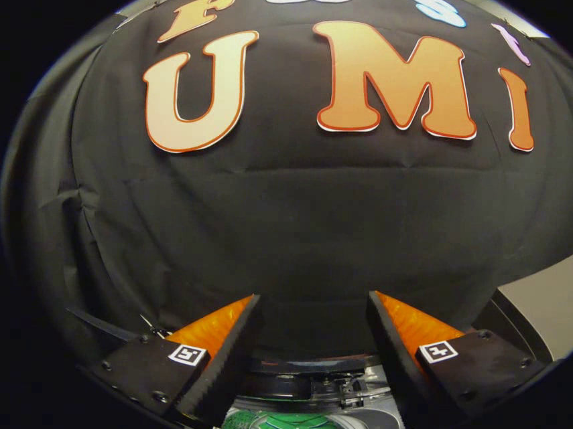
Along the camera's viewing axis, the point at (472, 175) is 367 mm out.
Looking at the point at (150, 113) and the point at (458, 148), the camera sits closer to the point at (458, 148).
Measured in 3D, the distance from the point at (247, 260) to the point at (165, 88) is 558 mm.
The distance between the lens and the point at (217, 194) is 484 mm.
